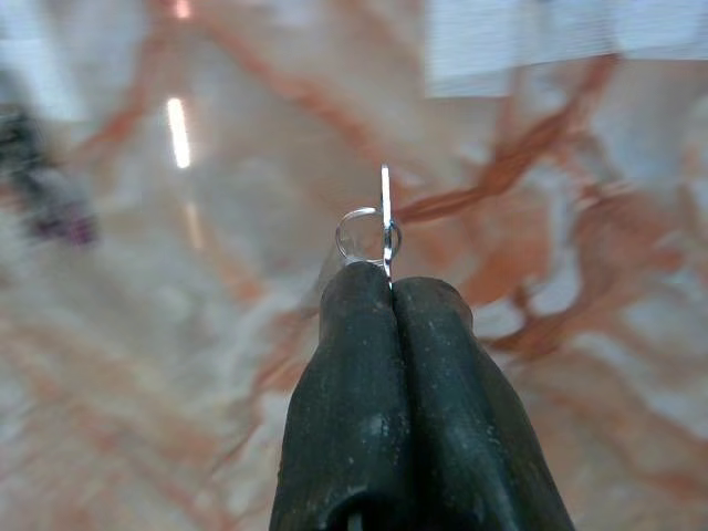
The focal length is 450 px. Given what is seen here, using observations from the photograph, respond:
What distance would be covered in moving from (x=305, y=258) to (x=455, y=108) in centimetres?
11.7

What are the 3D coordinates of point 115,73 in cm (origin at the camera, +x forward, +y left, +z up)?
(24.9, 13.4, 10.4)

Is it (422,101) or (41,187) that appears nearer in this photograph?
(422,101)

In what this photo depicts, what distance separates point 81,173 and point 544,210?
0.275 meters

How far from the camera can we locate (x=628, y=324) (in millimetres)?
225

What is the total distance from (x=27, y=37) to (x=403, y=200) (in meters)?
0.231

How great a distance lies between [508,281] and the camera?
234mm

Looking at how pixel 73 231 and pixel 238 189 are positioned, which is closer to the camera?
pixel 238 189

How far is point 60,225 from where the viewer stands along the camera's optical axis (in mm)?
311

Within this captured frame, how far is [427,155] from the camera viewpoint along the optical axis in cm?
21.6

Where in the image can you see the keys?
[376, 231]

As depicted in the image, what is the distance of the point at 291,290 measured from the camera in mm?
279

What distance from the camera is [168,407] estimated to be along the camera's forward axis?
0.372 metres

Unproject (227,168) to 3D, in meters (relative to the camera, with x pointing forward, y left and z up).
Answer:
(0.255, 0.073, 0.053)

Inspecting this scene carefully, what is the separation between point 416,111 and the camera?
0.208m

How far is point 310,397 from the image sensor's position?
62 millimetres

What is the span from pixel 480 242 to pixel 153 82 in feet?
0.637
